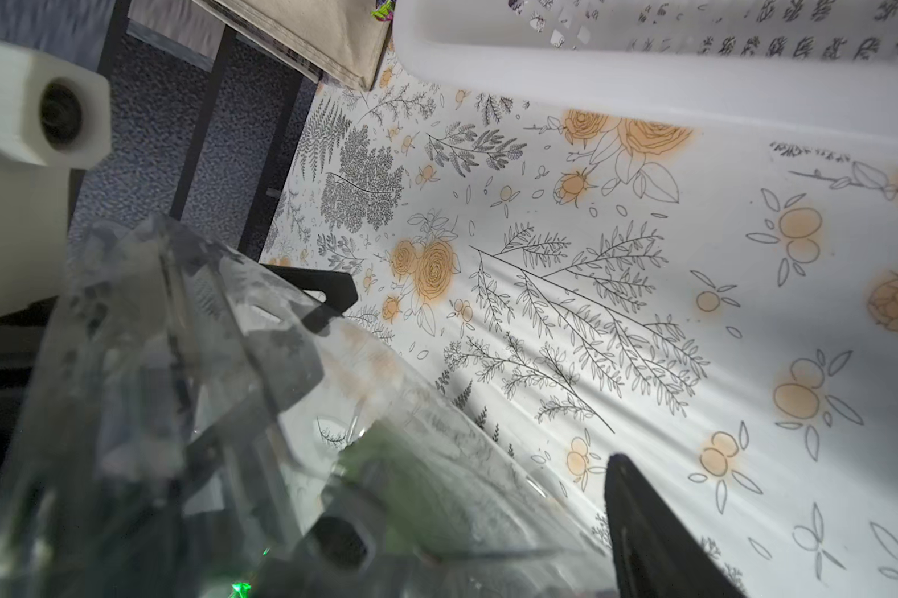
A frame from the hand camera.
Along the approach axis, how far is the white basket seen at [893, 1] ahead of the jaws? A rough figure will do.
Something like 10 centimeters.
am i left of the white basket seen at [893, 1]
yep
